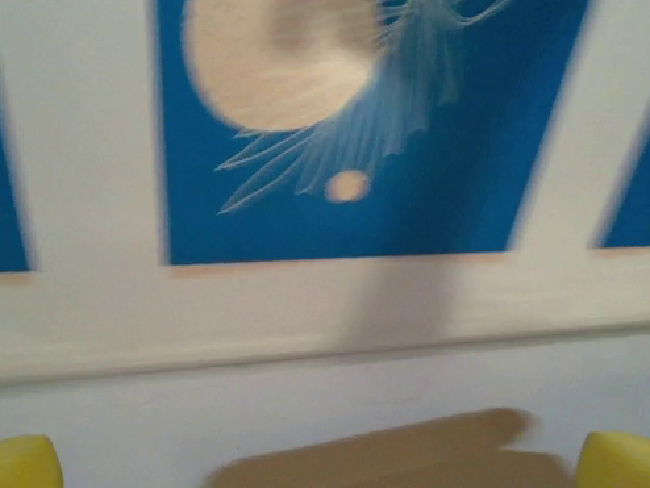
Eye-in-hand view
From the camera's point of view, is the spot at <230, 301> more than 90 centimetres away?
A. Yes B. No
B. No
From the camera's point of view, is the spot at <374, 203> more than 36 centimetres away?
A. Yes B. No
A. Yes
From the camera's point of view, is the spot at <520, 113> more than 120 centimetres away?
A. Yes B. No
B. No
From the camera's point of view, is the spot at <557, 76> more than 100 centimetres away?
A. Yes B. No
B. No
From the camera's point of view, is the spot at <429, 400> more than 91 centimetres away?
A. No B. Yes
A. No
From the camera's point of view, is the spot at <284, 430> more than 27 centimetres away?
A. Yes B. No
A. Yes
